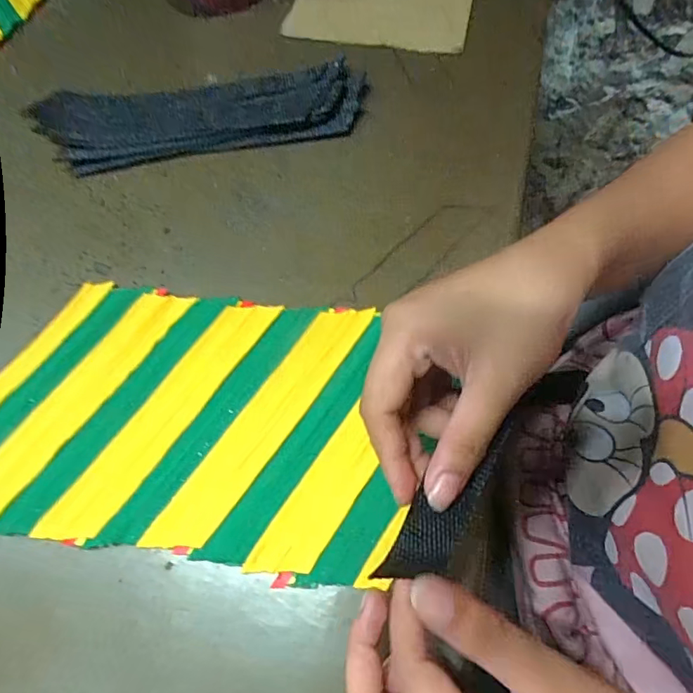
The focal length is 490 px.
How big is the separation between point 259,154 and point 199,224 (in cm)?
7.3

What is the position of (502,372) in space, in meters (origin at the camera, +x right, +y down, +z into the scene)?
(0.063, 0.010, 0.197)

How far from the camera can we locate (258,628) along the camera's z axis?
0.25 m

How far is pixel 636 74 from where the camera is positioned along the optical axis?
20.79 inches

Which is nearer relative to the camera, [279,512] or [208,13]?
[279,512]

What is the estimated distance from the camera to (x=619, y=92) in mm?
551

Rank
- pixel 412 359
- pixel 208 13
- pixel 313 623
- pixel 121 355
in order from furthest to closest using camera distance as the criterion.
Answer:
pixel 208 13 > pixel 121 355 > pixel 313 623 > pixel 412 359

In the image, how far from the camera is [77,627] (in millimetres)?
254

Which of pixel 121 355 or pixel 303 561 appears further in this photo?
pixel 121 355

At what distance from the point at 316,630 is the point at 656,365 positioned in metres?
0.23

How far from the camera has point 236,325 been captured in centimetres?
31.4

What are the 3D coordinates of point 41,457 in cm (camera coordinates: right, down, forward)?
(-17.7, 6.4, 28.4)

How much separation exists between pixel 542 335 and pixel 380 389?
0.07 metres

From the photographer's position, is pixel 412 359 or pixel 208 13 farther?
pixel 208 13

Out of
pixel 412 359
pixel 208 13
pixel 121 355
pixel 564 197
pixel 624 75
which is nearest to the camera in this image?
pixel 412 359

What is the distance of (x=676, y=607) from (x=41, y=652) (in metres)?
0.30

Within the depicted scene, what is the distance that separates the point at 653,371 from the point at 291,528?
0.21m

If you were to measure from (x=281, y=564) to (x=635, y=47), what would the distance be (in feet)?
1.93

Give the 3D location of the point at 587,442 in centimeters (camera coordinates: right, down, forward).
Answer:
(15.3, 6.1, 31.1)

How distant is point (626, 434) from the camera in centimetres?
28.5

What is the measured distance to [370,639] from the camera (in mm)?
201

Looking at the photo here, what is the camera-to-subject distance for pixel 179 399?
0.30 metres

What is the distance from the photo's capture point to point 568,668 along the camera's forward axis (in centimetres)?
16.7
